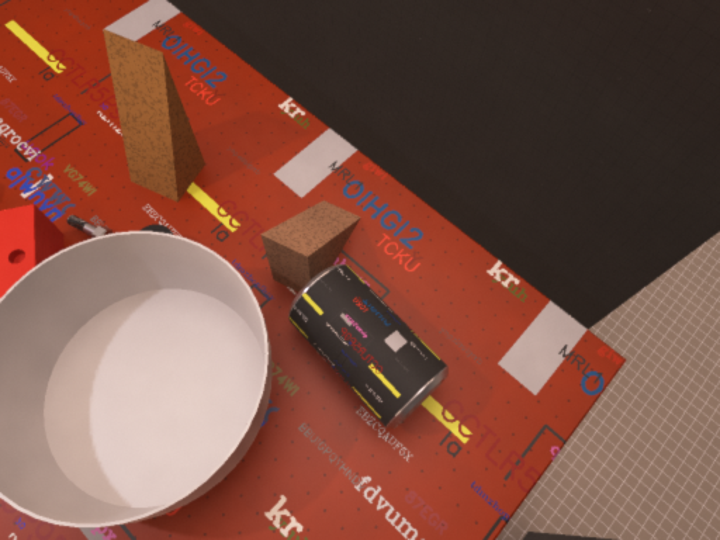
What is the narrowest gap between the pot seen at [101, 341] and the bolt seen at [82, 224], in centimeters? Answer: 5.3 cm
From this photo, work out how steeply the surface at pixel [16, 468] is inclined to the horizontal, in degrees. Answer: 84 deg
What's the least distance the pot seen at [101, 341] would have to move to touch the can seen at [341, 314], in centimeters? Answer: 2.1 cm
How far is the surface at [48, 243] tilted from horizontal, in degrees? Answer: 90 deg
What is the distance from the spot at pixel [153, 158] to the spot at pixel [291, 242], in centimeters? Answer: 17.2 cm
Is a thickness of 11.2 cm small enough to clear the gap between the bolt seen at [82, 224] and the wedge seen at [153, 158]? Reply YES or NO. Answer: NO
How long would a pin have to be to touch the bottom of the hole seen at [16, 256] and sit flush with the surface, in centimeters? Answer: 0.8 cm
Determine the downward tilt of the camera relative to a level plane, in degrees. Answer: 66 deg
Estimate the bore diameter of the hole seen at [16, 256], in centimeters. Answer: 1.3 cm
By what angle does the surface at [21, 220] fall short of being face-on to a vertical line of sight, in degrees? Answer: 0 deg
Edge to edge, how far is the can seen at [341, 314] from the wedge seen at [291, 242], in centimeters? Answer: 0.7 cm
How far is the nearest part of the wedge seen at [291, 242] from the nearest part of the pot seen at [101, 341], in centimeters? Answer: 3.2 cm
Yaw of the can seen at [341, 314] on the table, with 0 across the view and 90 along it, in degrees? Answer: 47 deg
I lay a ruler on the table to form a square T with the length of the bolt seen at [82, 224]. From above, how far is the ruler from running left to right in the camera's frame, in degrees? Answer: 67 deg
